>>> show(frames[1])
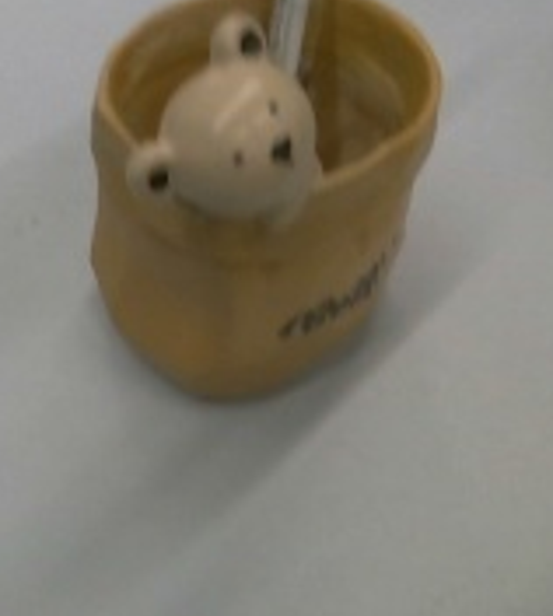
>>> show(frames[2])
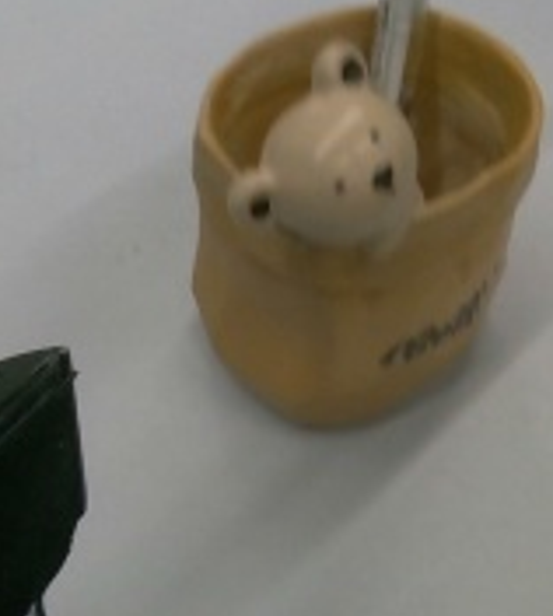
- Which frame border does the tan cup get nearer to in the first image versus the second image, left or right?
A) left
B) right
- A
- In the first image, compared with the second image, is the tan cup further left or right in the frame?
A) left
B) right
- A
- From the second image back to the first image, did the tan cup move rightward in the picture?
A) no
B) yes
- A
